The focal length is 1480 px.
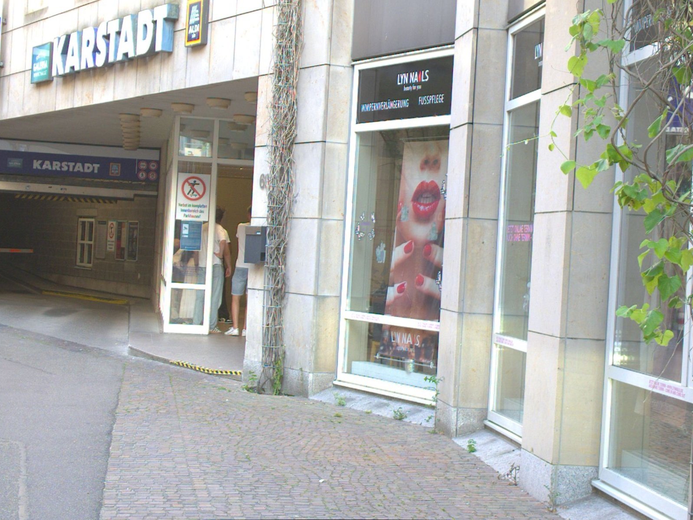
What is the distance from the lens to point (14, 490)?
352 inches

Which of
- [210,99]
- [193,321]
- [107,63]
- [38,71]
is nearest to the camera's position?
[210,99]

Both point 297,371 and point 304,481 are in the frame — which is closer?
point 304,481

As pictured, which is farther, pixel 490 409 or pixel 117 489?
pixel 490 409

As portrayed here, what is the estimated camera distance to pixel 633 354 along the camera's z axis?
343 inches

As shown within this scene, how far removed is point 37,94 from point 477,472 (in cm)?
1466

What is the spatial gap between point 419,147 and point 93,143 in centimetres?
1348

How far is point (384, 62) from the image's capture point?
14.2 metres

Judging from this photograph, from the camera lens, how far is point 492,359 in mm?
11732

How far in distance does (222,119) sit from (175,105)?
1.63m

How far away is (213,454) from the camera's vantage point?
10471 millimetres

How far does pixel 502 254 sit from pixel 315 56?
393 centimetres

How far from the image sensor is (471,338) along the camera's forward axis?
11.7 m

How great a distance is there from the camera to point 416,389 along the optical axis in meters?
13.4

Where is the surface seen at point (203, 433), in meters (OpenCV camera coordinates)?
(-1.11, 1.34, 11.53)

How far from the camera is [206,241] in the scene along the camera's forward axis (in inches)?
833

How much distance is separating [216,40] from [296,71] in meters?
2.39

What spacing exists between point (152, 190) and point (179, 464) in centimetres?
1921

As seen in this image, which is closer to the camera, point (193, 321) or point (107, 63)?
point (107, 63)

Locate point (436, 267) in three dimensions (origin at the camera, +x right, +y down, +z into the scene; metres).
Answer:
(0.82, 0.06, 13.43)

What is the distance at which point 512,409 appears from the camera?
11.7 meters

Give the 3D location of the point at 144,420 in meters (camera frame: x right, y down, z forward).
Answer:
(-1.67, 1.32, 12.27)

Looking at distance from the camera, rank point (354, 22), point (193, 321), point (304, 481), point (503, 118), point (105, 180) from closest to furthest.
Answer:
point (304, 481) → point (503, 118) → point (354, 22) → point (193, 321) → point (105, 180)
